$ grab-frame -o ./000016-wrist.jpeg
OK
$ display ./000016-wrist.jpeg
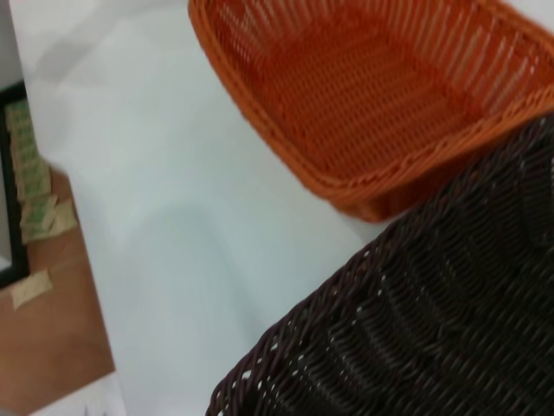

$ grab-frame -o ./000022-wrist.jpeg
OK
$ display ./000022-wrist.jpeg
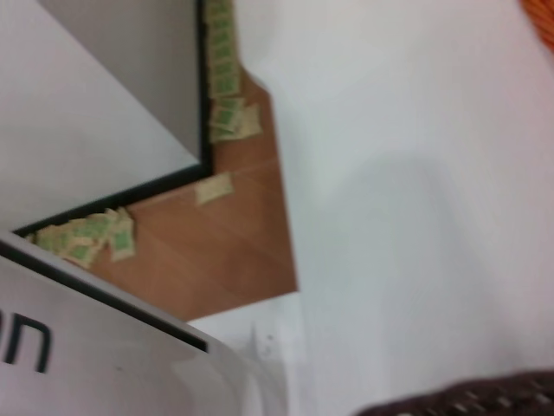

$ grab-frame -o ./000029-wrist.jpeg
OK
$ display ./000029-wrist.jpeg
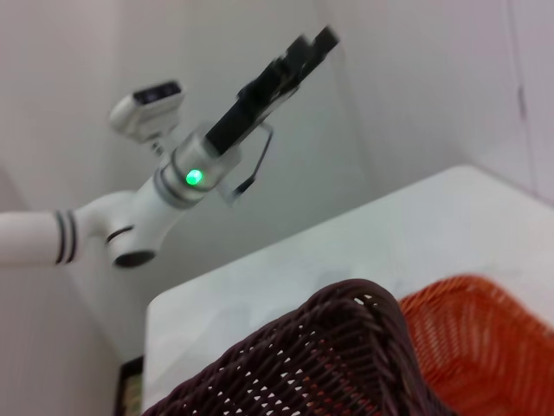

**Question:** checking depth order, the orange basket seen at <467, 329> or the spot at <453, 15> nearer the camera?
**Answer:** The orange basket seen at <467, 329>.

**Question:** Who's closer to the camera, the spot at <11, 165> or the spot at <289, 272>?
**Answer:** The spot at <289, 272>.

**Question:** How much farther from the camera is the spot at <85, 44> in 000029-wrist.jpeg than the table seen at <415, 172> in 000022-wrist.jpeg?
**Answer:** 960 mm.

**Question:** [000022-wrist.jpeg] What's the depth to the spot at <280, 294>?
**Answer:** Approximately 1203 mm.

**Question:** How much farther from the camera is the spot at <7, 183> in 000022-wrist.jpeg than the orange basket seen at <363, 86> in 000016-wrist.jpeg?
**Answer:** 834 mm.

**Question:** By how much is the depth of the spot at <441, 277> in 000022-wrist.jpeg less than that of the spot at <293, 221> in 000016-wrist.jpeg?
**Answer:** 122 mm.

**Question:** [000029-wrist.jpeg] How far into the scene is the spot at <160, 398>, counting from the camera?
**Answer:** Approximately 652 mm.

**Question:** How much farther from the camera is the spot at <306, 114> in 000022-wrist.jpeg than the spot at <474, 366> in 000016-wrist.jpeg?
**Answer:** 78 mm.

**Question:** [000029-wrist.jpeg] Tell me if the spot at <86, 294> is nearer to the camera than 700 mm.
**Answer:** No.

